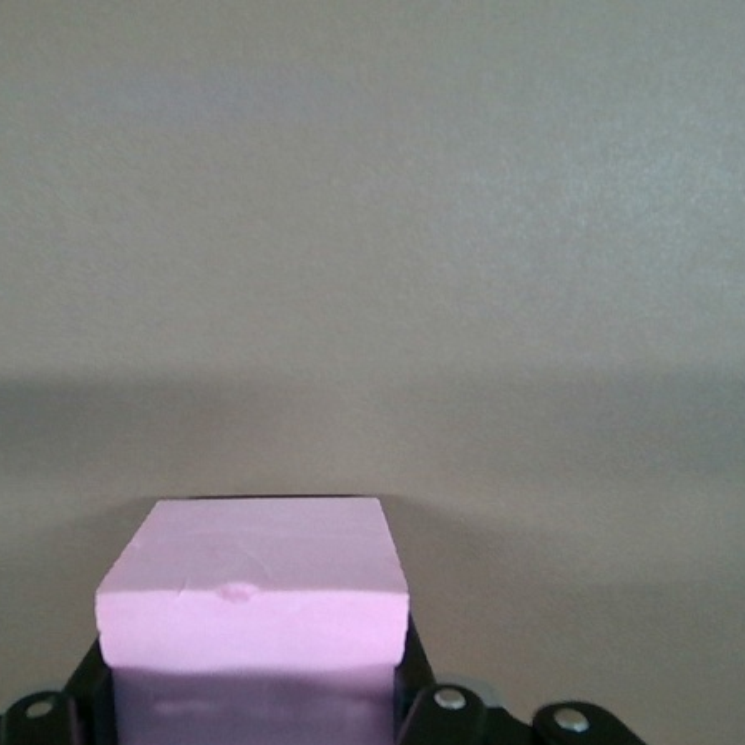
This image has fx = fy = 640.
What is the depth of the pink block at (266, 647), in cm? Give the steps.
Real size ≈ 5.8 cm
Opposite edges: (102, 647), (402, 647)
Size in pixels = 402 - 102 = 300 px
Distance = focal length × real size / size in pixels = 640 × 5.8 / 300 = 12.4 cm
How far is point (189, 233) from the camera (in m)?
0.182
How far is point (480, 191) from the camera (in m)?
0.176
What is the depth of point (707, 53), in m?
0.167
